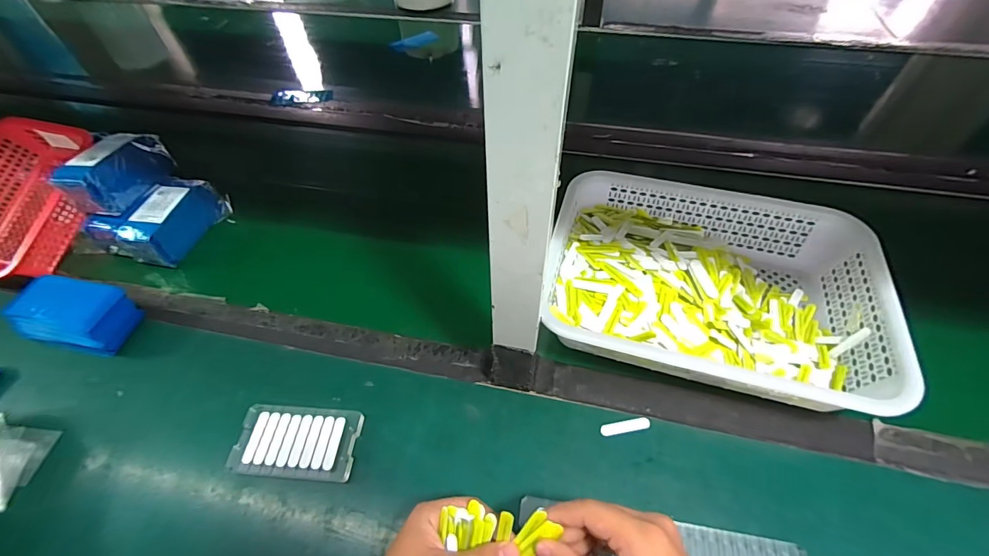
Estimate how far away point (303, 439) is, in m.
0.435
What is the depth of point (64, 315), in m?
0.491
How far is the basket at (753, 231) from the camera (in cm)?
50.7
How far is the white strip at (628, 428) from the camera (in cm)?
44.3
